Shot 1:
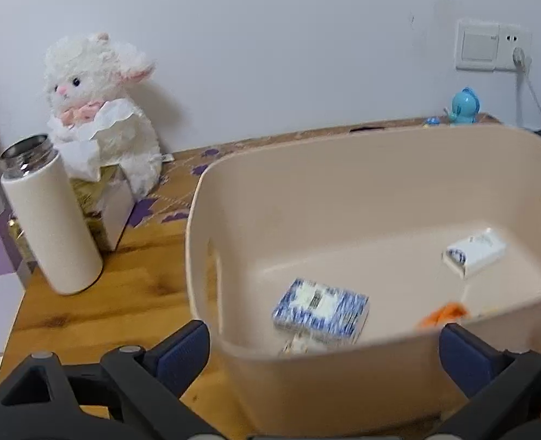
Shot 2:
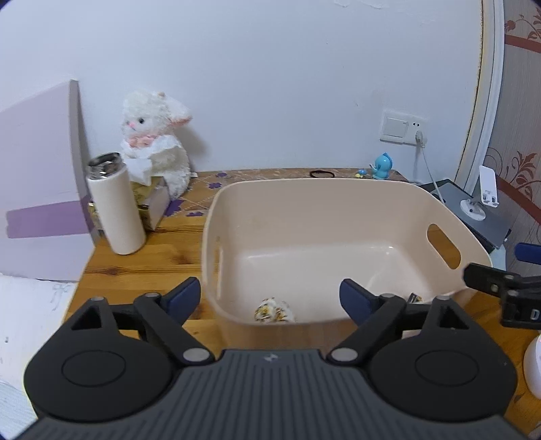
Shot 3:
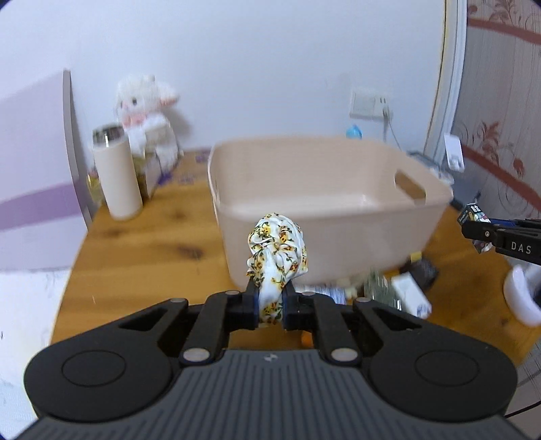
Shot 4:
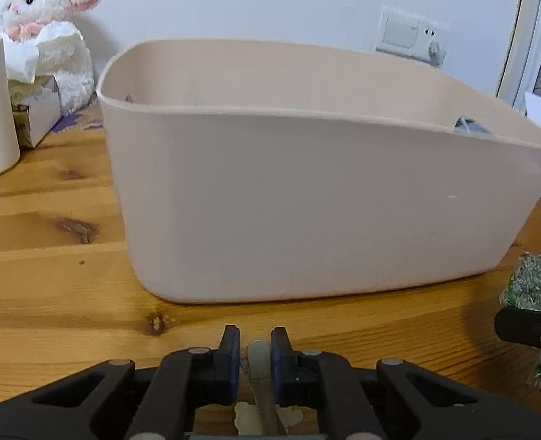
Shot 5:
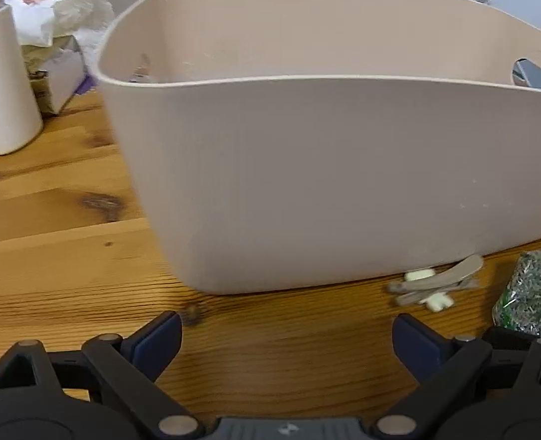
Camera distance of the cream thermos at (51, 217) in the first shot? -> 342 mm.
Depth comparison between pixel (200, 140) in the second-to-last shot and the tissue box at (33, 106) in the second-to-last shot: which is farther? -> The tissue box at (33, 106) in the second-to-last shot.
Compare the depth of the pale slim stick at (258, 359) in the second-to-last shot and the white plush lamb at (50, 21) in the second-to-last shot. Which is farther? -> The white plush lamb.
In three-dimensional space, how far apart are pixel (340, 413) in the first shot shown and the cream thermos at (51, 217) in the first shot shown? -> 302 mm.
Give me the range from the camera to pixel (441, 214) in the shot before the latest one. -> 183 mm.
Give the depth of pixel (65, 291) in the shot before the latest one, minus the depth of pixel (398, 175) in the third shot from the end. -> -191 mm.
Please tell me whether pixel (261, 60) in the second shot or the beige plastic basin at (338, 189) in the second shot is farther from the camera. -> Pixel (261, 60) in the second shot.
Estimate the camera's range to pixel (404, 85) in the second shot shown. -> 555 mm.
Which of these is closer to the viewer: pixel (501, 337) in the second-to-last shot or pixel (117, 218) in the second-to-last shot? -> Pixel (501, 337) in the second-to-last shot.
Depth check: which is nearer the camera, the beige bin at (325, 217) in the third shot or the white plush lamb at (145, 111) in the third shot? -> The beige bin.
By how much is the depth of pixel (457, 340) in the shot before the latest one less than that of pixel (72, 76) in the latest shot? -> 167 mm.
